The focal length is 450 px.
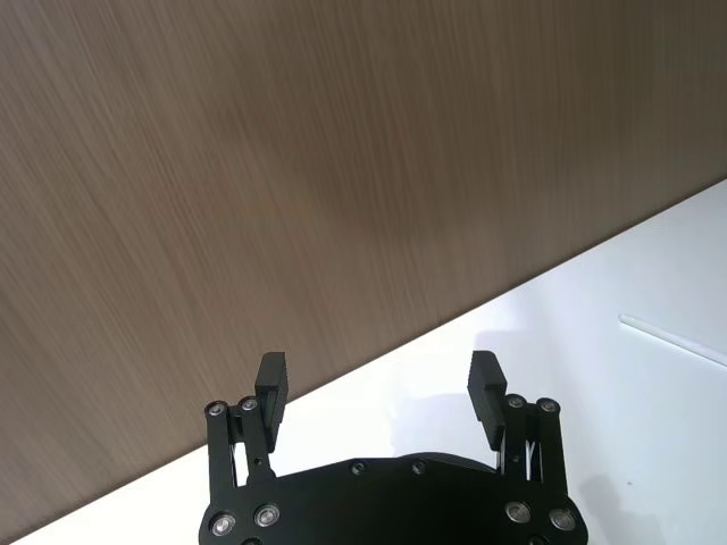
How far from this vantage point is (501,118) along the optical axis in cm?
42.2

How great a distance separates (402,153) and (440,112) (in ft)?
0.165

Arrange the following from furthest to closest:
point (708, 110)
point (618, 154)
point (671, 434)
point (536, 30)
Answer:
point (708, 110), point (618, 154), point (536, 30), point (671, 434)

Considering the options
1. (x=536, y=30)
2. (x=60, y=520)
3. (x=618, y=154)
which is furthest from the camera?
(x=618, y=154)

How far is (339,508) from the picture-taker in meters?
0.117

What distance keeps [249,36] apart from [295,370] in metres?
0.275

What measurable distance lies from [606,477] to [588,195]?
33.0 cm

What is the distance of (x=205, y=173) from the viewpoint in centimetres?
33.0

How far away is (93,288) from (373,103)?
25.7cm

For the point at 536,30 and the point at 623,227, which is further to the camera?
the point at 623,227

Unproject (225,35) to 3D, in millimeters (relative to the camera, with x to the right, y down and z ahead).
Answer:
(-95, -166, 308)

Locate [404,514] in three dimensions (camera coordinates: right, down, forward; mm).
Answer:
(11, 62, 115)

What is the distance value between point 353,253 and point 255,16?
198mm

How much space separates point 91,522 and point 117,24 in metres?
0.368

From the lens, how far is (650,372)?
33.5 cm

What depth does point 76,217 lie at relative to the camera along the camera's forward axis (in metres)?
0.304

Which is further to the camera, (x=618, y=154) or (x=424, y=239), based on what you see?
(x=618, y=154)

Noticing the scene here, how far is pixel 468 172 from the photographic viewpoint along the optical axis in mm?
425

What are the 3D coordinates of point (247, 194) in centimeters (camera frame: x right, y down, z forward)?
(-9.0, -6.2, 34.7)

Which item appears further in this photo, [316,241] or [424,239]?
[424,239]

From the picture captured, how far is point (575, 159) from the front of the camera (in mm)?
476

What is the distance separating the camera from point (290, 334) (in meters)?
0.398

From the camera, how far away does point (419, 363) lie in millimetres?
417
